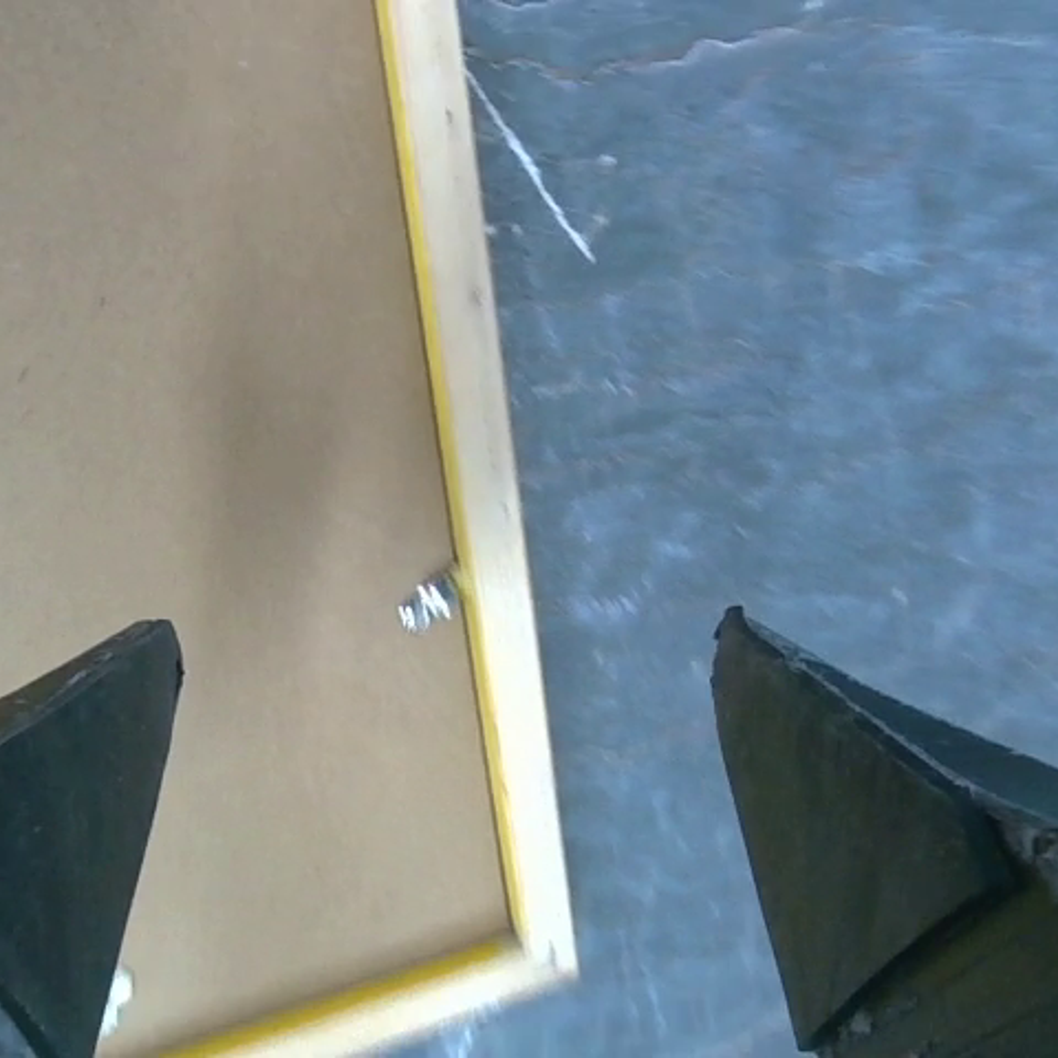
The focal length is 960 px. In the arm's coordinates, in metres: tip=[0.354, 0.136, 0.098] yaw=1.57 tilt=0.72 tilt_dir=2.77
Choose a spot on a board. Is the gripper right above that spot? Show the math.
Board: at (14, 369)
Where the gripper would land: (336, 523)
Error right in the picture ~ -0.069 m
Error up in the picture ~ 0.038 m
Picture right, in the arm's axes = (cos(yaw), sin(yaw)) = (cos(1.57), sin(1.57)) = (0.001, 1.000)
Picture up, in the arm's axes = (-sin(yaw), cos(yaw)) = (-1.000, 0.001)
Move = error right * picture right + error up * picture up = -0.069 * (0.001, 1.000) + 0.038 * (-1.000, 0.001) = (-0.038, -0.069) m
Goal = tip + move = (0.354, 0.136) + (-0.038, -0.069) = (0.316, 0.067) m
Distance to move = sqrt((-0.038)**2 + (-0.069)**2) = 0.079 m
Lined up (within 0.02 m)? 0.079 >= 0.02, so no
